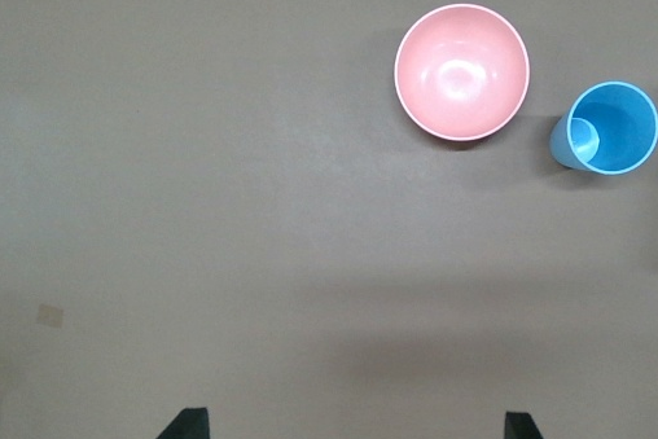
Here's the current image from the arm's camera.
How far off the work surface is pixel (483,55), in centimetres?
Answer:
2.3
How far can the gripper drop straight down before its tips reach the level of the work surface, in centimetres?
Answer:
40.7
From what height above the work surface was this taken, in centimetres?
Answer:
56.7
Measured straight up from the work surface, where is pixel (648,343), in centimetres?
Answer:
0.0
